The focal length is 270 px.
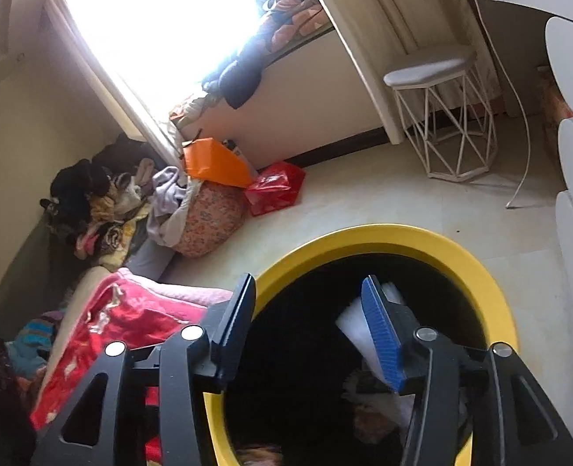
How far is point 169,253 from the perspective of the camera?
1.779m

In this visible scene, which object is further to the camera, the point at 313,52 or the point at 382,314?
the point at 313,52

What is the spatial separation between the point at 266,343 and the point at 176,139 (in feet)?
6.129

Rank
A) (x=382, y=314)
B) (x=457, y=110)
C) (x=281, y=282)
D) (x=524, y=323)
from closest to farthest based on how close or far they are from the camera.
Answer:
(x=382, y=314), (x=281, y=282), (x=524, y=323), (x=457, y=110)

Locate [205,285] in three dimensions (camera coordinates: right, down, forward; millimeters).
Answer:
(-441, 289, 1407)

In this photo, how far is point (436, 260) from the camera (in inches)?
7.18

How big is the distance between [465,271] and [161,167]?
2021 millimetres

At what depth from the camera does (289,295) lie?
0.286m

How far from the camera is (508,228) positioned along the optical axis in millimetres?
601

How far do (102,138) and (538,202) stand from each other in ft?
10.772

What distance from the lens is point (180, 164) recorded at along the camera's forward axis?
1639 mm

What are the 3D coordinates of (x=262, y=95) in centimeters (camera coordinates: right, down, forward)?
(-14.3, -74.1, 133.1)

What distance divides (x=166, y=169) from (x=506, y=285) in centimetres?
176.1

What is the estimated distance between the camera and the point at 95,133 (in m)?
2.127

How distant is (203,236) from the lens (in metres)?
1.543

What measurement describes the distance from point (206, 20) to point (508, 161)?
6.372 feet

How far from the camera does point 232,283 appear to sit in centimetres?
128.9

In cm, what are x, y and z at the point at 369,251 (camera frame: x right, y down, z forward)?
(7.7, 1.8, 24.4)

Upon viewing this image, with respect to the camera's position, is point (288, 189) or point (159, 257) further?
point (159, 257)

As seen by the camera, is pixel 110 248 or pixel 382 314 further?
pixel 110 248

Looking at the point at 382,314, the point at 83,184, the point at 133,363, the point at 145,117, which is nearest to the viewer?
the point at 133,363

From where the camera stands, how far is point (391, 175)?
1.112 meters

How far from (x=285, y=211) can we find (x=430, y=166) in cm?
77.4
